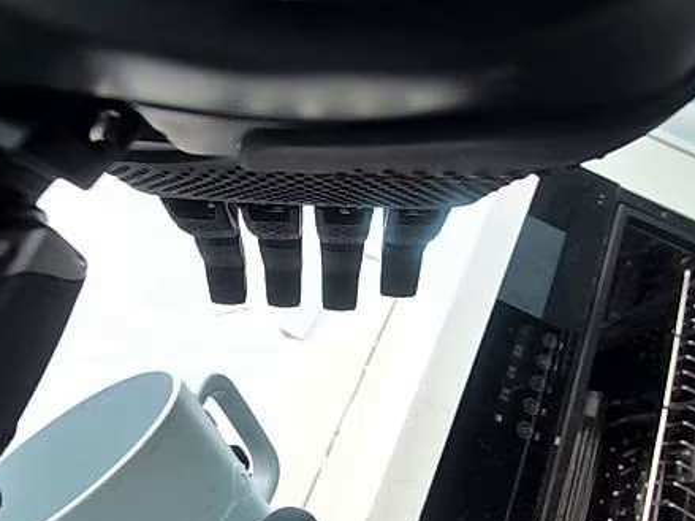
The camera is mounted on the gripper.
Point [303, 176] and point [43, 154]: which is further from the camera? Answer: Point [303, 176].
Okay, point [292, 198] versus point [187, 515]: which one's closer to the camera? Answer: Point [292, 198].
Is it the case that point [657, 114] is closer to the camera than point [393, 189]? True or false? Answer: True.
